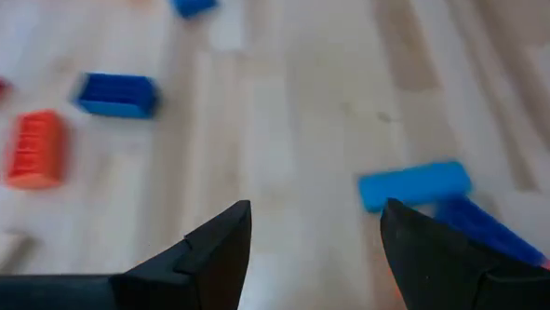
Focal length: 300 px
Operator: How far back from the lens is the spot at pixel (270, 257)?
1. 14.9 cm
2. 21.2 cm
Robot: 2
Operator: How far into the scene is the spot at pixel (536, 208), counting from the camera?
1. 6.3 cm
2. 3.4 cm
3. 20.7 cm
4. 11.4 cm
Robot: 3
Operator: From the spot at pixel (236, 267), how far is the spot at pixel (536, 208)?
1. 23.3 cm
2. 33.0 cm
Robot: 1
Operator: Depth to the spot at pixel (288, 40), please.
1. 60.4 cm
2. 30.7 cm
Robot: 2
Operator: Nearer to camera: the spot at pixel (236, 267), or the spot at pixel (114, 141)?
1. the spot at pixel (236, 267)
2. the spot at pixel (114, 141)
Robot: 1
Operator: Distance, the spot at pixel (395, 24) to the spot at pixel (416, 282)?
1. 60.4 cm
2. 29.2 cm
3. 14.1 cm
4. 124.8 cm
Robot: 2
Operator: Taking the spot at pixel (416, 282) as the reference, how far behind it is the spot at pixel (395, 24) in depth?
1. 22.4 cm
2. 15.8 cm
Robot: 1
